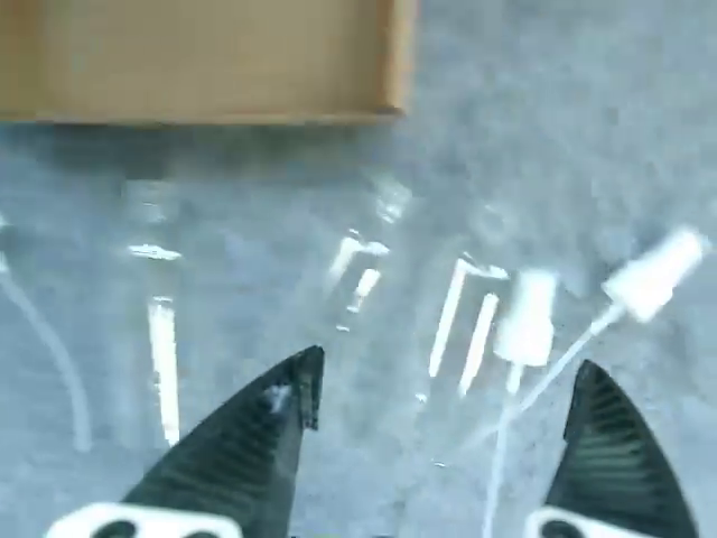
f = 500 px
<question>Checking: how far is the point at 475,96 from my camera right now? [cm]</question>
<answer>21.0 cm</answer>
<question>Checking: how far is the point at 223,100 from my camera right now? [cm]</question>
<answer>21.2 cm</answer>
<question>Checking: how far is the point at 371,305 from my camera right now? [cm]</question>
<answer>23.4 cm</answer>
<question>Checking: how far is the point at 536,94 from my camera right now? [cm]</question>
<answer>20.9 cm</answer>
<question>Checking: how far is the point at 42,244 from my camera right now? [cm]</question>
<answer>22.9 cm</answer>
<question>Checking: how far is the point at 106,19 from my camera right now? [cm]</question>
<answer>20.6 cm</answer>
